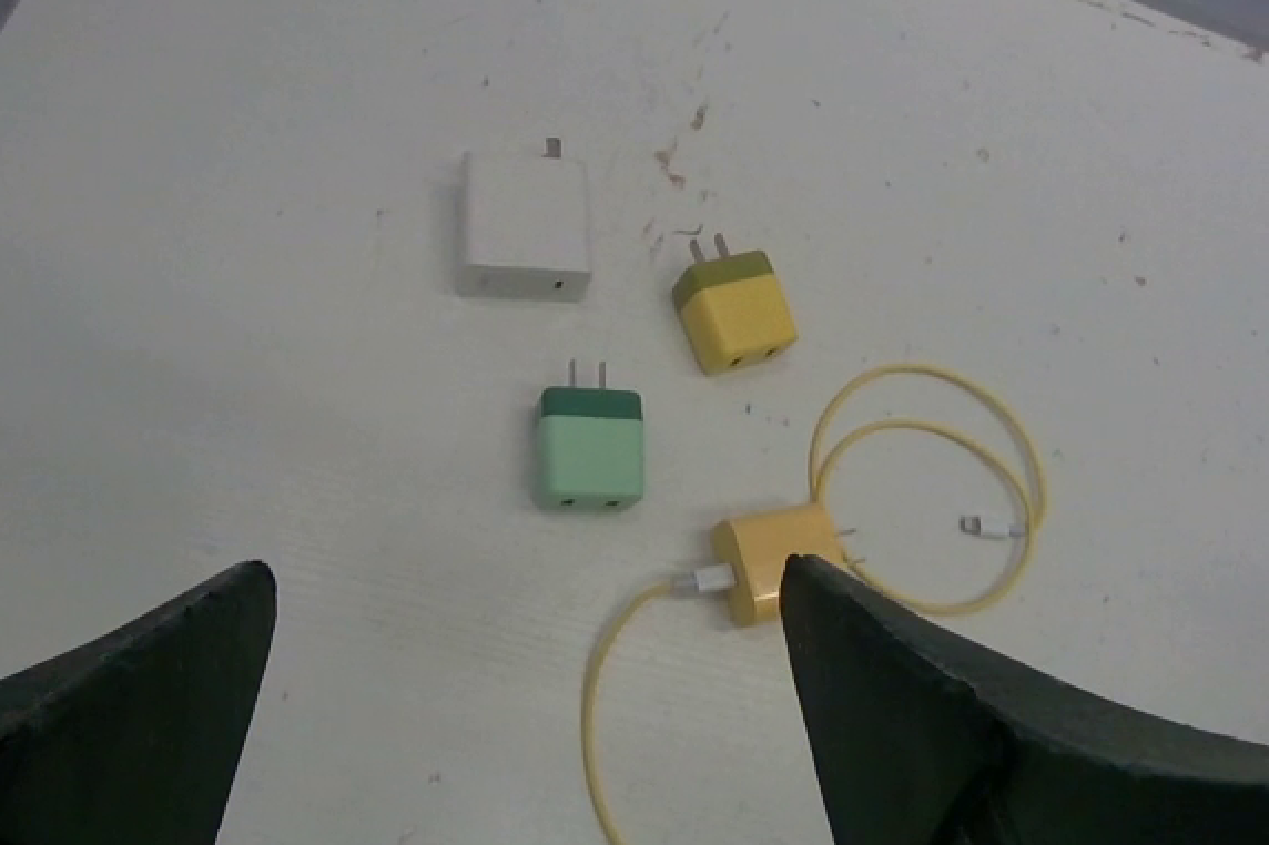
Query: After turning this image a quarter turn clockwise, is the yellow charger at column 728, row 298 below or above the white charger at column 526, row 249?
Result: below
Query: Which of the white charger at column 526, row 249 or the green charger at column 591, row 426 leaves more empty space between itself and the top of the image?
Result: the green charger
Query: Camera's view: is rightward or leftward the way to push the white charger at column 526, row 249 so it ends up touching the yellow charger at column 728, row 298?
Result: rightward
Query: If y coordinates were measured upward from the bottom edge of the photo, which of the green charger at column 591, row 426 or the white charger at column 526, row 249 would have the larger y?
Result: the white charger
